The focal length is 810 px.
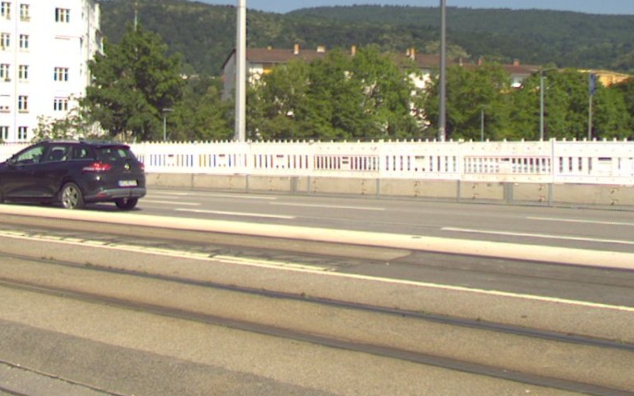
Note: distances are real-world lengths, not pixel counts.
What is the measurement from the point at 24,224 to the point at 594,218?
10807mm

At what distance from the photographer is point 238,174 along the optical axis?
24.2 metres

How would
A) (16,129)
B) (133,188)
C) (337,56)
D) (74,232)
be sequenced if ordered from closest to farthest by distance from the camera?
(74,232) < (133,188) < (16,129) < (337,56)

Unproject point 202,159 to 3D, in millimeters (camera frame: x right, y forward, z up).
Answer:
(-3571, 25003, 1130)

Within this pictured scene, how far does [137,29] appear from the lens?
59008mm

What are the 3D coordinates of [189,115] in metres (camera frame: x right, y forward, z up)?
(-9.71, 60.82, 6.04)

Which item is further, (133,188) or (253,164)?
(253,164)

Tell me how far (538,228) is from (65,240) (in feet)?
26.8

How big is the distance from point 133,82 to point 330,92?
61.2 ft

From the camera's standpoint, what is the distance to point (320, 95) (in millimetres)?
70048

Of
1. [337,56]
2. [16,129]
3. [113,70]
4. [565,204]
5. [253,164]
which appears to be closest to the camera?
[565,204]

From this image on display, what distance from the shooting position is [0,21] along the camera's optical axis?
69.7 metres

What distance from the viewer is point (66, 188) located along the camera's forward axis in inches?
614

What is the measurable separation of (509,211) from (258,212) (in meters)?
5.37

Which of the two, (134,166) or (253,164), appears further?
(253,164)

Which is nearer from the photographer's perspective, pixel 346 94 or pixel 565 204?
pixel 565 204

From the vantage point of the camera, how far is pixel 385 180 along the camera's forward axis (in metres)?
21.6

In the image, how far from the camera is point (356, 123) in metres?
70.5

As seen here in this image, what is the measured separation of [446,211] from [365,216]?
2.51 metres

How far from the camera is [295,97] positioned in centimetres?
6774

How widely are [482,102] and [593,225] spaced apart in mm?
67648

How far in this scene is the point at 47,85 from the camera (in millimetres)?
73781

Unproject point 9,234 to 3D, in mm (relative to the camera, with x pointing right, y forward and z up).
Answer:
(-4165, 10663, -507)
